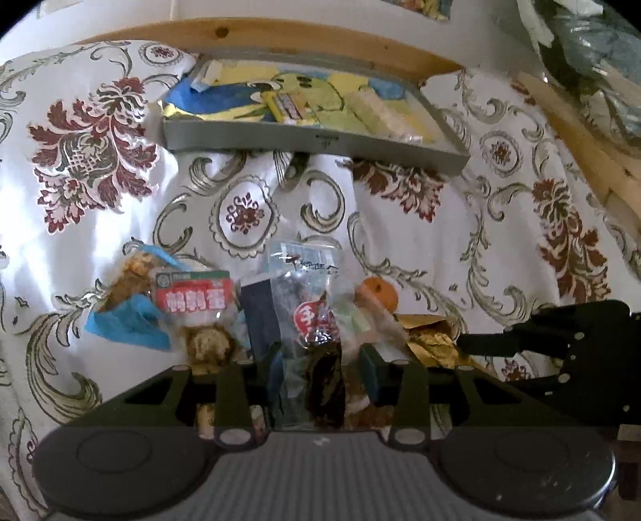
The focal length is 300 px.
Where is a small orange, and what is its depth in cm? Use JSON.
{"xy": [377, 286], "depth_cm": 24.1}
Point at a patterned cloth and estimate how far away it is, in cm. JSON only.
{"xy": [508, 237], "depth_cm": 31.0}
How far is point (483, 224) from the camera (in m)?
0.333
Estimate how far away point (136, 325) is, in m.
0.175
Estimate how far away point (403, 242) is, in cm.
29.2
